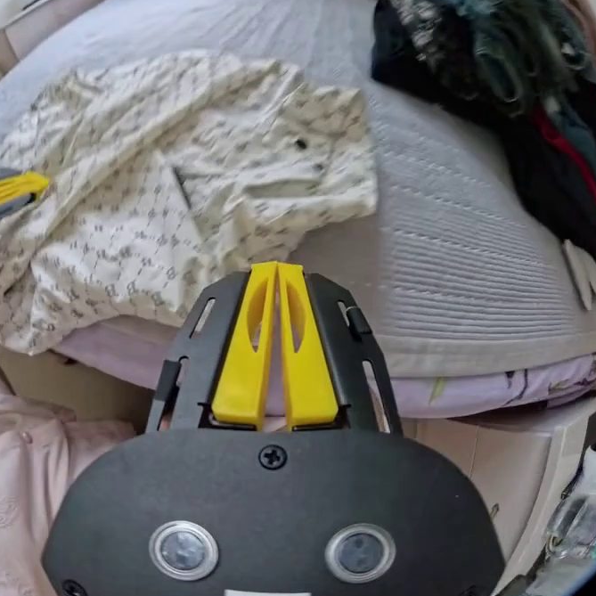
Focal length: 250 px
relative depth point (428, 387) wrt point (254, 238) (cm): 4
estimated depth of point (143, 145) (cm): 21
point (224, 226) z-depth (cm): 20
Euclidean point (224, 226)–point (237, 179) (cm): 6
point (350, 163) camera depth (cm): 26
